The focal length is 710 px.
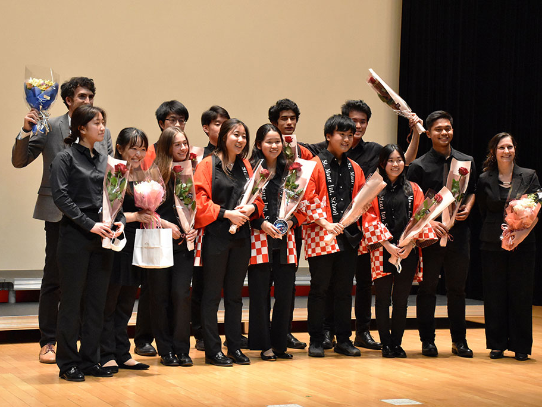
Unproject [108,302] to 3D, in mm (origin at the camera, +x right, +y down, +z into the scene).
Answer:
(-852, 518, 3729)

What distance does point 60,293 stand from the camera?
137 inches

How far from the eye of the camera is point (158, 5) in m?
6.69

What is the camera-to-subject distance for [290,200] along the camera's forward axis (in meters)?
4.12

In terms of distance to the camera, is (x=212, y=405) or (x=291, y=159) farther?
(x=291, y=159)

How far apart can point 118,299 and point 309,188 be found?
1.28 metres

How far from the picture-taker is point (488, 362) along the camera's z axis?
433 cm

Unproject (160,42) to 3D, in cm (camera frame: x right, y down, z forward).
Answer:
(-105, -152, 671)

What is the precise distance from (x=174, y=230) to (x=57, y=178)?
711 mm

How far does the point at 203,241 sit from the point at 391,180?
125 centimetres

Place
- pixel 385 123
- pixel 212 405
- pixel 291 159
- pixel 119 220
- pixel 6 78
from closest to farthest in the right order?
pixel 212 405
pixel 119 220
pixel 291 159
pixel 6 78
pixel 385 123

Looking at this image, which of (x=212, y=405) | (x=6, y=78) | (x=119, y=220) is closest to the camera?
(x=212, y=405)

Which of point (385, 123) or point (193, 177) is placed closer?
point (193, 177)

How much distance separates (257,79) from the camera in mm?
7157

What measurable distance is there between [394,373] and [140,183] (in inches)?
67.4

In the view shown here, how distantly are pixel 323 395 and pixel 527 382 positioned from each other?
1209 mm

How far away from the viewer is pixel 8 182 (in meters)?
6.25

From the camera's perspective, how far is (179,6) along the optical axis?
6.78m

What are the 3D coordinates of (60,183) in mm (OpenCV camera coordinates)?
(-1014, -95, 3431)

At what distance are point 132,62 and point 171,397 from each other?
4.17 metres

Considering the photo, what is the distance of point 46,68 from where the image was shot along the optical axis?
3902mm

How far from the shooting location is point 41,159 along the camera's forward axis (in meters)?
6.37

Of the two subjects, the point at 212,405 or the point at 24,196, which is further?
the point at 24,196
